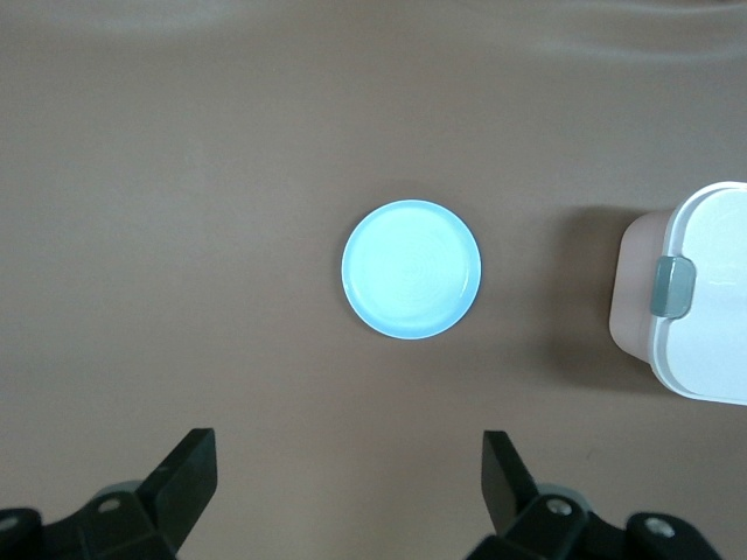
**Scanning sideways across the image, starting from which edge, right or left, would the white box at pixel [706, 338] turn up later?**
left

**Would the white box at pixel [706, 338] mostly fit inside a crop of the image's left half?**
no

